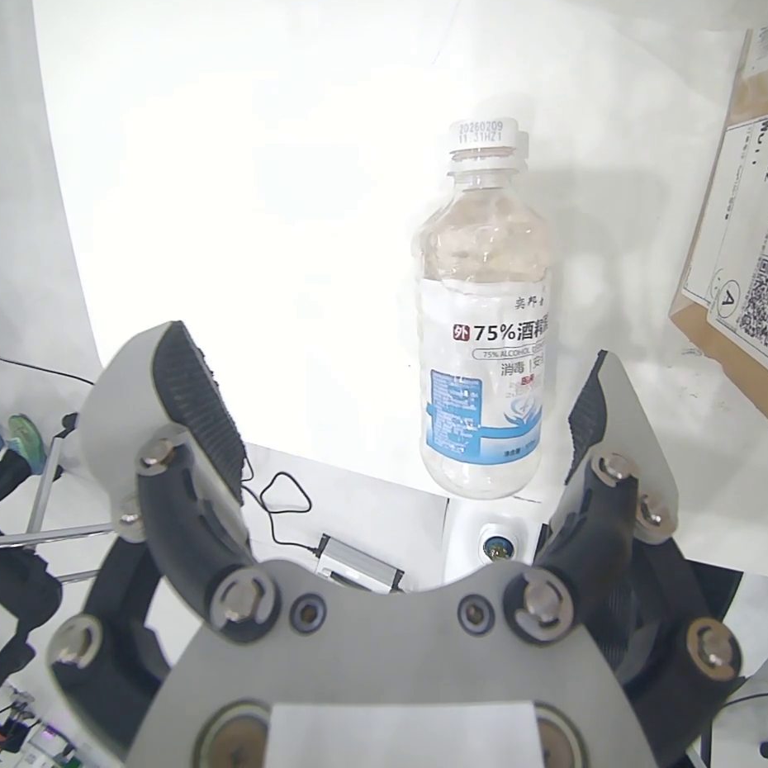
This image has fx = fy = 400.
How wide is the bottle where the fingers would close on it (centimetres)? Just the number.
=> 6
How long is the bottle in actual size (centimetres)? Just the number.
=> 17
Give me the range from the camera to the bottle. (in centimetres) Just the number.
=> 16
